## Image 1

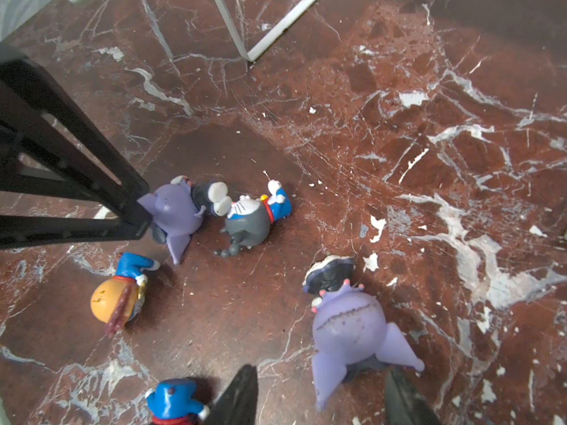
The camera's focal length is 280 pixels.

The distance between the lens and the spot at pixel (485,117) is 18.1 cm.
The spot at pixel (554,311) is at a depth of 12.8 cm.
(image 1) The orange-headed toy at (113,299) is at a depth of 18.5 cm.
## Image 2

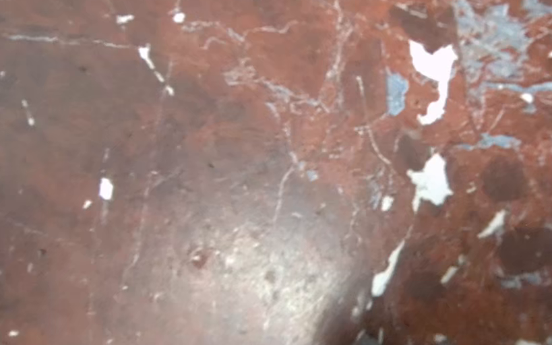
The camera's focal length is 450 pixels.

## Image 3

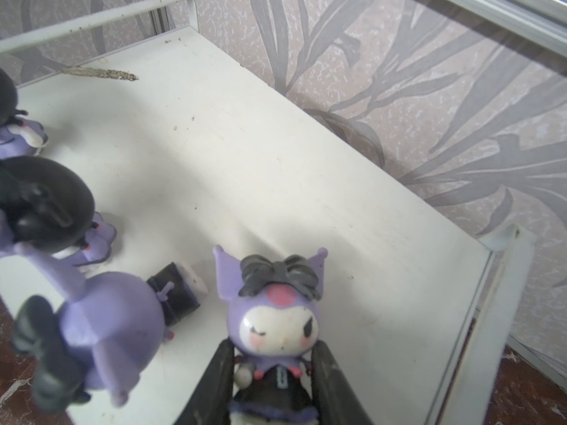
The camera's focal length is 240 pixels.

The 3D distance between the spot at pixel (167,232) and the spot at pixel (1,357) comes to 46.2 cm.
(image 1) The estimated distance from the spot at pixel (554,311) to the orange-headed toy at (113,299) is 24.9 cm.
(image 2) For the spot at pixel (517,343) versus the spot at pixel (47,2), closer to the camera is the spot at pixel (517,343).
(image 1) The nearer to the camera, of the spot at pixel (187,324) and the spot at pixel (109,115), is the spot at pixel (187,324).
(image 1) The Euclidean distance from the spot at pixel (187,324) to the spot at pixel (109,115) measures 22.8 cm.
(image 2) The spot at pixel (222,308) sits 12.2 cm from the camera.
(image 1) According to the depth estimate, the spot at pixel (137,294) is 19.0 cm from the camera.
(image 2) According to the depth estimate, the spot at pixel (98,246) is 13.5 cm from the camera.
